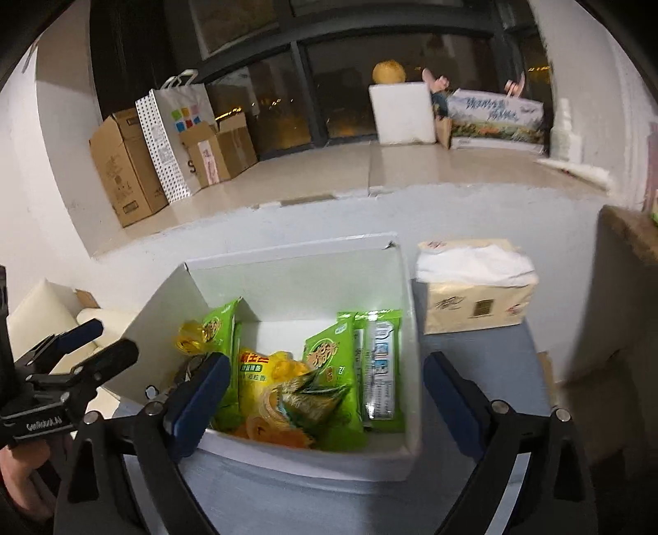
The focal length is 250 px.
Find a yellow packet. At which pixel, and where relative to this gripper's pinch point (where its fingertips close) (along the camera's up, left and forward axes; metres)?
[257,383], offset (-0.068, 0.072, 0.119)

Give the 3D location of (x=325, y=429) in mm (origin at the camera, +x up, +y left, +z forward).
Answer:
(-126, -1, 195)

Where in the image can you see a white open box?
(405,288)

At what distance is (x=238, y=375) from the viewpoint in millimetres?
264

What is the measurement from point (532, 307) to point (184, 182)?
986 millimetres

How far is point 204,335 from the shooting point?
0.940ft

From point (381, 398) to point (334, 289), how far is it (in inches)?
5.30

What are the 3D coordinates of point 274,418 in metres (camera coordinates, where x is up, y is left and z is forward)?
(-0.121, 0.045, 0.203)

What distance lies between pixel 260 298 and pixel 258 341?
0.058 meters

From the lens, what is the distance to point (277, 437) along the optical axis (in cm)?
19.4

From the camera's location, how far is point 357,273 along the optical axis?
0.277 metres

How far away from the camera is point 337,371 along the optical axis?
231mm

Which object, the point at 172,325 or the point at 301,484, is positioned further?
the point at 172,325

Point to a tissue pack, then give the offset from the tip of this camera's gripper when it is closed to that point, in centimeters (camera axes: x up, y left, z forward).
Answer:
(477,288), offset (3.2, -15.4, 9.3)

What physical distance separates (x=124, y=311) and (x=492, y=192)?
1.098 metres

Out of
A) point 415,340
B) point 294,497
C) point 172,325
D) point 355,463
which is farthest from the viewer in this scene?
point 172,325

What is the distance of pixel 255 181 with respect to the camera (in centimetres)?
57.0

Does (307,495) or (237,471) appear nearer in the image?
(307,495)

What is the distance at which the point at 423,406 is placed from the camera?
21.3cm

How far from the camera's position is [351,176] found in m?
0.417
